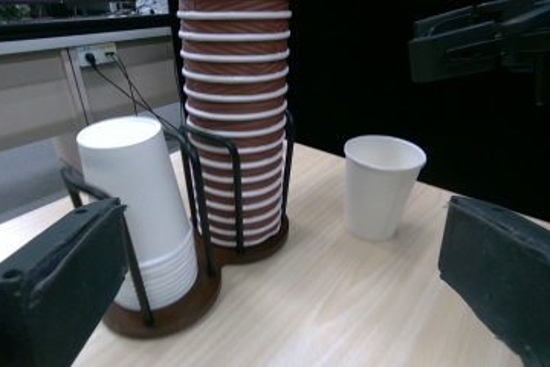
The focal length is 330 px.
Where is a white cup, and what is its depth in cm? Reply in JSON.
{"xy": [382, 185], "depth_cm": 29.9}
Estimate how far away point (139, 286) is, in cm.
22.6
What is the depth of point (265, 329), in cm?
25.6
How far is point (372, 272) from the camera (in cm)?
30.5
